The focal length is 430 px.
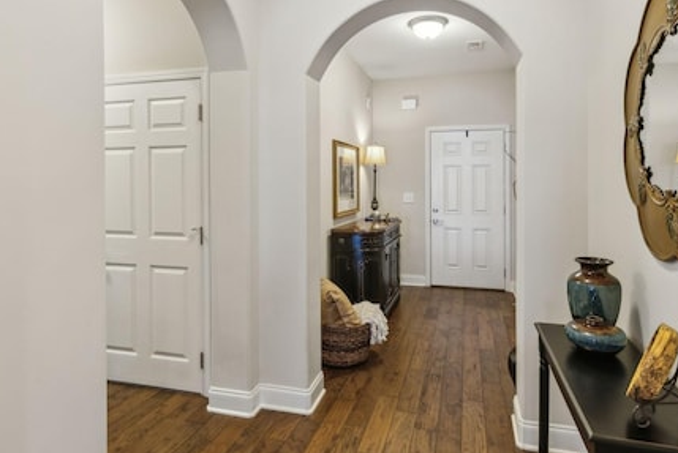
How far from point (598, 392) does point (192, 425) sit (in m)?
2.16

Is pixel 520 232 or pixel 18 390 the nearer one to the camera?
pixel 18 390

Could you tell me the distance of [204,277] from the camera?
111 inches

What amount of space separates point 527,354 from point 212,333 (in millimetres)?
1777

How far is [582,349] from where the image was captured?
153cm

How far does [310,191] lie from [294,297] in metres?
0.65

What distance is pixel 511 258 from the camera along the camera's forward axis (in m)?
5.45

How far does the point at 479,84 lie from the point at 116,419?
501 cm

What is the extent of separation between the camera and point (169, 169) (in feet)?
9.25

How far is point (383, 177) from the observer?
585 centimetres

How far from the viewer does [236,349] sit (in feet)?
8.66

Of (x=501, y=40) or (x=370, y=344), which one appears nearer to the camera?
(x=501, y=40)

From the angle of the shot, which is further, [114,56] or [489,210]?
[489,210]

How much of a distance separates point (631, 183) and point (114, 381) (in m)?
3.27

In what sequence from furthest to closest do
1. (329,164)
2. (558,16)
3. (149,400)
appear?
(329,164) → (149,400) → (558,16)

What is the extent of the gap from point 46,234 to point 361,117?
14.2 ft

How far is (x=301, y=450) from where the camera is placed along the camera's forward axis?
7.66 feet

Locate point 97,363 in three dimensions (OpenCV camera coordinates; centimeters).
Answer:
(-82, 46, 154)

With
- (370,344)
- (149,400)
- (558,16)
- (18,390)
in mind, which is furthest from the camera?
(370,344)

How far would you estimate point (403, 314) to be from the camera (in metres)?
4.61

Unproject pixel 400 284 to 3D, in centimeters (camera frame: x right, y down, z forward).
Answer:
(80, 72, 561)

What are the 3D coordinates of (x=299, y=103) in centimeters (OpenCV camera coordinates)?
(-23, -74, 252)

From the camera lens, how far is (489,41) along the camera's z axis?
4.17m
